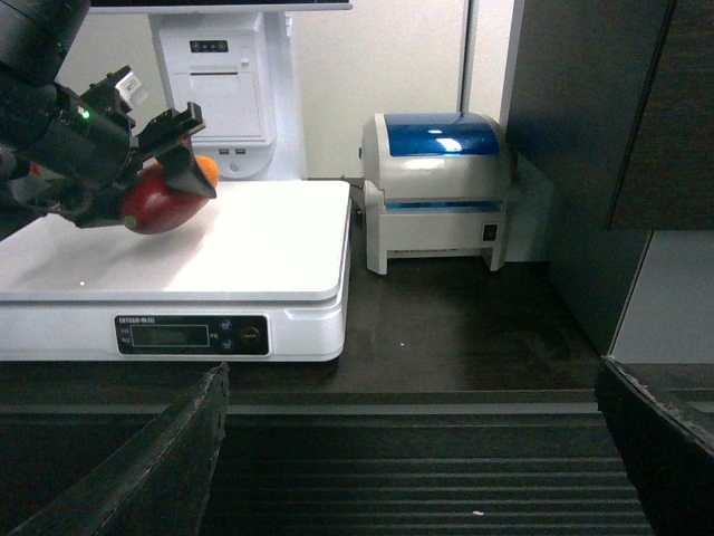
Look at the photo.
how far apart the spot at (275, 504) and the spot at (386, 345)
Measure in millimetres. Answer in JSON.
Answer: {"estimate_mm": 192}
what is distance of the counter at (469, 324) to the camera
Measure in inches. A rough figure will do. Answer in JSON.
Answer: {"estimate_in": 19}
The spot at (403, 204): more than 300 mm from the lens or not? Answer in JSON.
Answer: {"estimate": true}
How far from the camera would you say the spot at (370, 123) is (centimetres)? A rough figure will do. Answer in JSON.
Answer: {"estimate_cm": 60}
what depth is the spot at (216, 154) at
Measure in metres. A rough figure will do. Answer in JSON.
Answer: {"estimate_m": 0.65}
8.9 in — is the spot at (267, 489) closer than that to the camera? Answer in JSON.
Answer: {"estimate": false}
